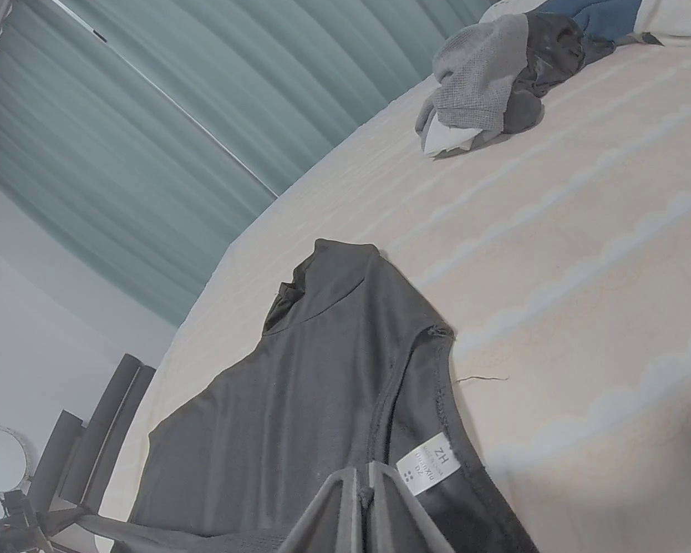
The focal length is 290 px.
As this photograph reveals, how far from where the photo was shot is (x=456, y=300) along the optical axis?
19.8cm

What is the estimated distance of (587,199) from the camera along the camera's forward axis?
16.9cm

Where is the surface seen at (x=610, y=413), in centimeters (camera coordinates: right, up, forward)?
(11.7, -5.5, 8.7)

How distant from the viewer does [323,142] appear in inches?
59.90

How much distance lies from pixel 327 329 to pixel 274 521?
17.4 centimetres

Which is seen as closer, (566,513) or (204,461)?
(566,513)

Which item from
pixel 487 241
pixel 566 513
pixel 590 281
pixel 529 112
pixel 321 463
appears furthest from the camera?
pixel 529 112

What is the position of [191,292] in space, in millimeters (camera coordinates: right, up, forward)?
(-1317, -104, 2301)

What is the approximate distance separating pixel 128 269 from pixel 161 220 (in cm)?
57.3

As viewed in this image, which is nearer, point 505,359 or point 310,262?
point 505,359

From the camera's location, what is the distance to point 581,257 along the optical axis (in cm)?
14.7

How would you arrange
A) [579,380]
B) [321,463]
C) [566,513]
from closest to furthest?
[566,513] → [579,380] → [321,463]

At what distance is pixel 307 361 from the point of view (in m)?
0.267

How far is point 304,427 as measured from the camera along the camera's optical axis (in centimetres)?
20.8

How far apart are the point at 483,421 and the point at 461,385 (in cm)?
2.7

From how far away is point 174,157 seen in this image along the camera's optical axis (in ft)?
5.286

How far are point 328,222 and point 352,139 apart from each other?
690 millimetres

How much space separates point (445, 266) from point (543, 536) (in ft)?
0.635

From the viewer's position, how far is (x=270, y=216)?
1.166 meters

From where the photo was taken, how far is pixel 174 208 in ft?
5.976

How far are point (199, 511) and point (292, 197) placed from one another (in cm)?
103.7

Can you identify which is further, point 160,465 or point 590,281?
point 160,465

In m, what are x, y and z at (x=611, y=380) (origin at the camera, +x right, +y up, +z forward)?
(0.123, -0.043, 0.095)
